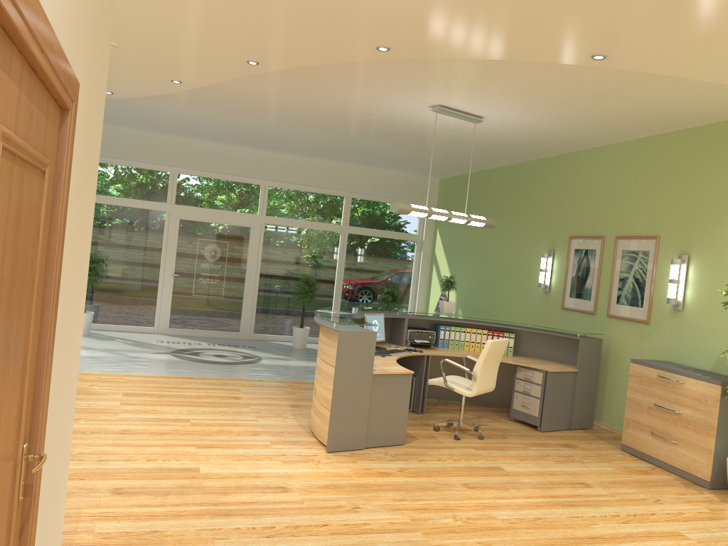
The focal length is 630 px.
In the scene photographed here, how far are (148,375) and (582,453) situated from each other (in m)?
5.14

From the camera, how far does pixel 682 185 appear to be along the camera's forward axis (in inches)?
269

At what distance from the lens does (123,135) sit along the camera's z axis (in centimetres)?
1087

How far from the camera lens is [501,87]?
6.08 meters

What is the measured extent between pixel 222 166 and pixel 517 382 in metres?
6.74

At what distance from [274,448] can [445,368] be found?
3.30 metres

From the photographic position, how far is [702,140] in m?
6.63

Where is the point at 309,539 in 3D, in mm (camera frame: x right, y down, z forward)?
(-327, 1603, 3787)

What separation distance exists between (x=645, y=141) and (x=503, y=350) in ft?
10.2

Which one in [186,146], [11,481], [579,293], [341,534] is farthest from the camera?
[186,146]

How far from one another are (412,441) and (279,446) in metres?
1.37

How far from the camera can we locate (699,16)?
374 centimetres

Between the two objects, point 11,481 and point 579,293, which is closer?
point 11,481

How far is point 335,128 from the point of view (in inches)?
348

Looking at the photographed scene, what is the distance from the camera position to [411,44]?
4726mm

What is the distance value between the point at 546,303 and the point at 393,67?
179 inches

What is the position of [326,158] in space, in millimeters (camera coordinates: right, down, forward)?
(-692, -2114, 11681)

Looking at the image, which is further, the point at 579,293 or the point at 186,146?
the point at 186,146

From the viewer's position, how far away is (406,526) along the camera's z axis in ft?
13.6

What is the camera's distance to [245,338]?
1183cm

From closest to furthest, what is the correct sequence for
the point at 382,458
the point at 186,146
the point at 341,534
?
the point at 341,534 → the point at 382,458 → the point at 186,146

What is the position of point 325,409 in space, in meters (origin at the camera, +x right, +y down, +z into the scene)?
(-0.34, 1.23, 5.71)

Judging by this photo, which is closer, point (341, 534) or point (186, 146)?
point (341, 534)
